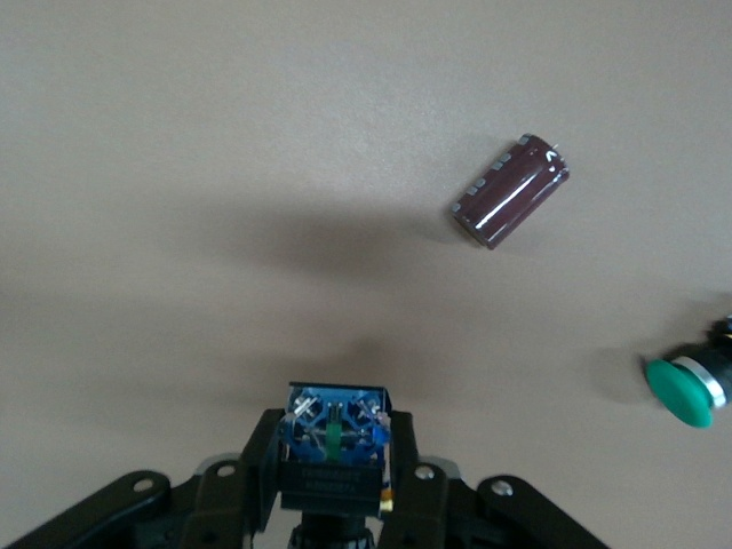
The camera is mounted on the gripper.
Input: distance from camera to the green-capped button at <686, 390>?
Output: 22.3cm
Input: is the spot at <591, 121> closer than 50cm to the camera
Return a boolean.
Output: True
Input: How much distance separates the camera from the spot at <671, 287>?
Output: 23.8cm
Input: please estimate depth for the spot at <233, 527>
Output: 9.0cm
Input: In this image, is the spot at <670, 114> over 50cm away from the camera? Return a boolean.
Output: False
